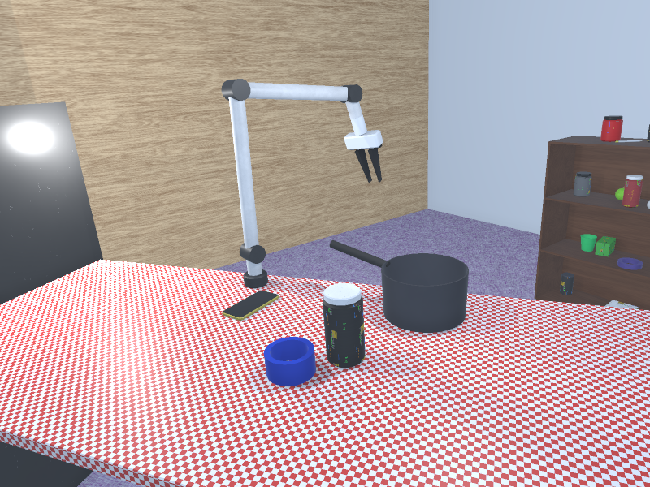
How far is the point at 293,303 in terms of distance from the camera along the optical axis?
1.19m

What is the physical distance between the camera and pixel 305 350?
3.018 feet

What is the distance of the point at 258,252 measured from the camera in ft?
4.19

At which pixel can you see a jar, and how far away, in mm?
[344,325], 866 mm

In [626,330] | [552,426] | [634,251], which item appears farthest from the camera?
[634,251]

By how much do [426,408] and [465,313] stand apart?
33.4cm

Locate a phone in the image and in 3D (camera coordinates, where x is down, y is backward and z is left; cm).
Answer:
[250, 305], at (16.1, -117.9, 19.3)

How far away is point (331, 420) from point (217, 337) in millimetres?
398

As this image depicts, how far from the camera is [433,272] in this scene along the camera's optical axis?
1159 millimetres

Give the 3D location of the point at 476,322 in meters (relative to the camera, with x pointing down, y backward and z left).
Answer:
(0.181, -1.037, -0.346)

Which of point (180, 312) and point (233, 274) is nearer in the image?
point (180, 312)

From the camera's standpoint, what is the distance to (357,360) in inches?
35.40

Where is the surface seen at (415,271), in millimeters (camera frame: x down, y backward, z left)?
(72, -1168, -233)

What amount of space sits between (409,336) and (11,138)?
49.04 inches

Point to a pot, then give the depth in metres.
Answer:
[417,299], 0.987 metres

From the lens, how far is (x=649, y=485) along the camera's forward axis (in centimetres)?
60.5

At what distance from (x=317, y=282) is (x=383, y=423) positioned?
59.9 cm

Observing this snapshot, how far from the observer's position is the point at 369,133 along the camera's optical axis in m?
1.43

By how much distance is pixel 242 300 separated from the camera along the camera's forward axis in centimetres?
121.0

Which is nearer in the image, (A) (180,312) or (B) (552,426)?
(B) (552,426)
